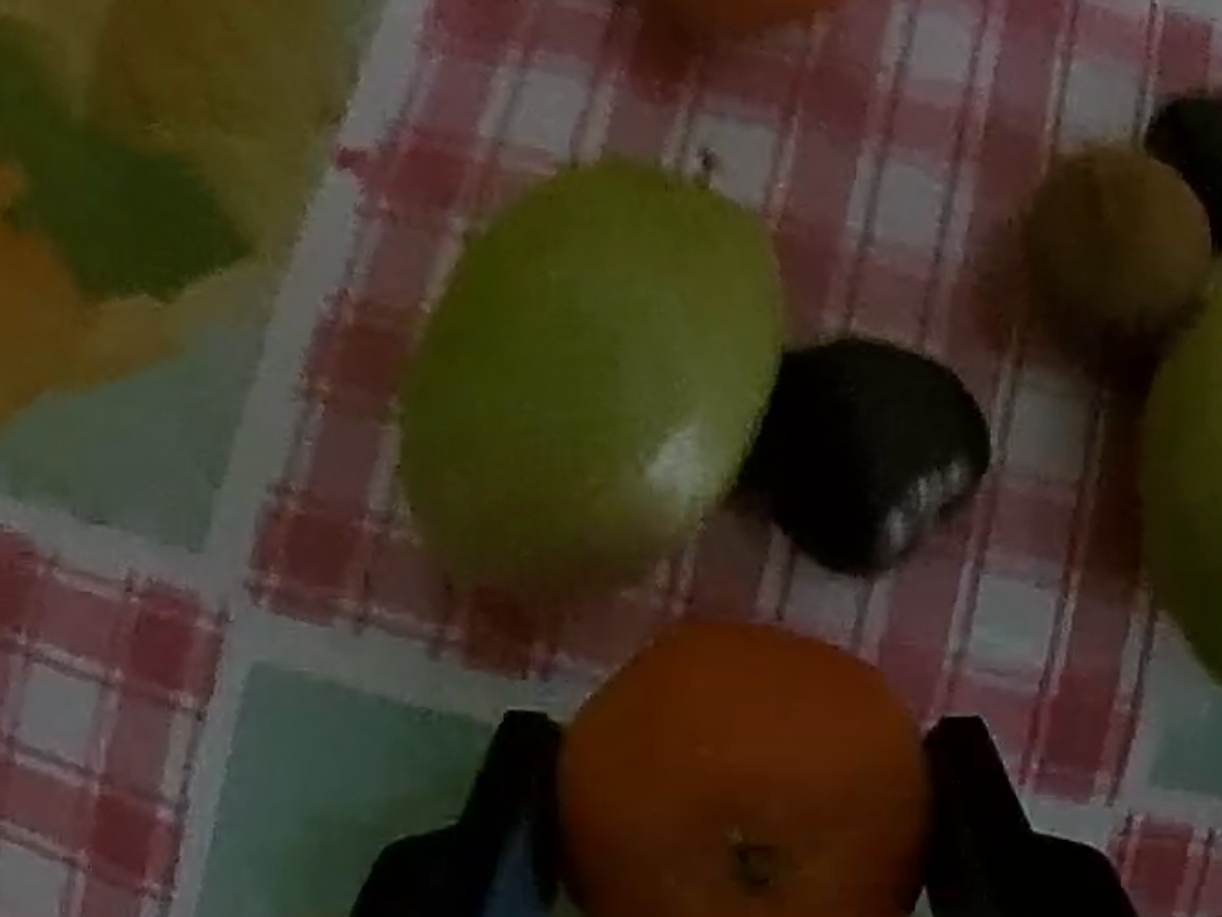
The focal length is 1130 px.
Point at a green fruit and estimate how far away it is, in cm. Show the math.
Location: (592, 373)
Edges: (509, 592), (668, 173)
Apparent span = √((668 - 509)² + (592 - 173)²) = 448 px
True span ≈ 5.0 cm
Depth = focal length · true span / apparent span = 1130 · 5.0 / 448 = 12.6 cm
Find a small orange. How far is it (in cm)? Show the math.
Location: (745, 798)
Edges: (559, 815), (928, 815)
Apparent span = 928 - 559 = 369 px
True span ≈ 3.5 cm
Depth = focal length · true span / apparent span = 1130 · 3.5 / 369 = 10.7 cm
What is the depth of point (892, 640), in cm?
15.0
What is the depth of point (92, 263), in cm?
14.4
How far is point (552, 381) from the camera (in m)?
0.116
